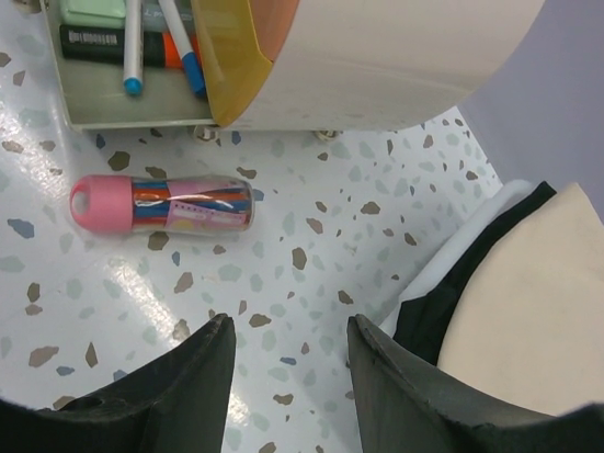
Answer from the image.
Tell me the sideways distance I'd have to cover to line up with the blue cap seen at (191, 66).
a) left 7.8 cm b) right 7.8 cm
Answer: a
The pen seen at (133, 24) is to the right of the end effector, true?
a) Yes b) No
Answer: b
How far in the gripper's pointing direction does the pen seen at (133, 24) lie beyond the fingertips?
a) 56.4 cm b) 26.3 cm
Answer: b
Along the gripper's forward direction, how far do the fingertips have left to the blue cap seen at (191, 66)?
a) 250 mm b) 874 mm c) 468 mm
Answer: a
